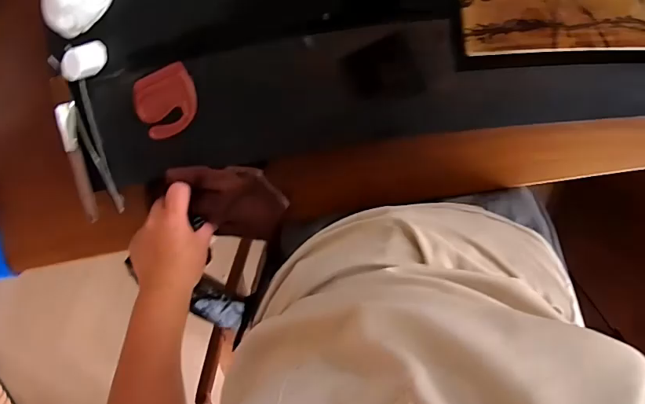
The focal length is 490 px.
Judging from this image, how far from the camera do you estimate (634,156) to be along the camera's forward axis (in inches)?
20.70

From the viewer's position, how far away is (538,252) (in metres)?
0.45

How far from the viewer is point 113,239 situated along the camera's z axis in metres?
0.57

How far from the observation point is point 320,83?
1.615ft

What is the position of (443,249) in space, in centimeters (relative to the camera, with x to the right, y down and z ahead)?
(9.5, 3.8, 37.2)

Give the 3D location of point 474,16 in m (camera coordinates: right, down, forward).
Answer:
(0.145, -0.189, 0.446)

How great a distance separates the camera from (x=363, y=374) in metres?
0.23

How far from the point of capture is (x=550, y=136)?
511mm

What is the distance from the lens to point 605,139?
514 millimetres

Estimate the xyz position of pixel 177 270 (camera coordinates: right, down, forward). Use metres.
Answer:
(-0.148, 0.065, 0.472)

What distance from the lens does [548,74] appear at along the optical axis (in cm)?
47.0

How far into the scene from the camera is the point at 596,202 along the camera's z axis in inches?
46.54
